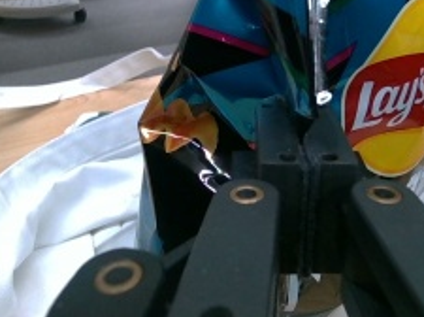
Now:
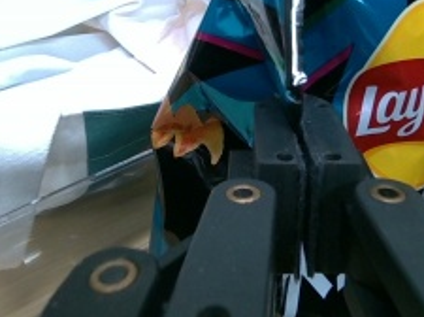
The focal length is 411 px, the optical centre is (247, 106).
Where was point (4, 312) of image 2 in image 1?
out of view
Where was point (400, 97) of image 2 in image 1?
moved
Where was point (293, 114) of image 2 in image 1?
moved
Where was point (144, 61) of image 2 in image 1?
hidden
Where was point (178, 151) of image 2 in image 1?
moved
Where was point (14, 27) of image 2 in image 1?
hidden
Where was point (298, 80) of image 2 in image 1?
moved
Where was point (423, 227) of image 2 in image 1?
on the gripper
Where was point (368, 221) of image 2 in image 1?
on the gripper
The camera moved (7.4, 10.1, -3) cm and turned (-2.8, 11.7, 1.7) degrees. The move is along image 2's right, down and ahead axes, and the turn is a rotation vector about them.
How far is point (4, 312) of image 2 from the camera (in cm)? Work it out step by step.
In image 1: out of view, so can't triangulate
Depth by eye ≈ 20.1 cm
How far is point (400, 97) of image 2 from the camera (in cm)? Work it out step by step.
In image 1: it moved, so can't triangulate
Depth by eye ≈ 12.6 cm
